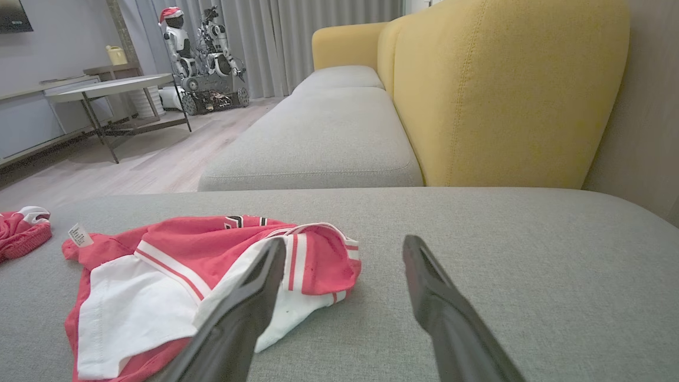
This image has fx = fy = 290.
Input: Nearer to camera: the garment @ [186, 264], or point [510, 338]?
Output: point [510, 338]
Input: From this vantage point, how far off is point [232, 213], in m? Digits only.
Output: 0.439
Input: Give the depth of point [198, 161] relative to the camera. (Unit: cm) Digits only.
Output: 184.0
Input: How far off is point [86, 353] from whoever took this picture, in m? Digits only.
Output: 0.227
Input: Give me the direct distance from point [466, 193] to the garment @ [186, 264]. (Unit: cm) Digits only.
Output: 41.6
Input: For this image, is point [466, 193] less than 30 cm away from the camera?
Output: No
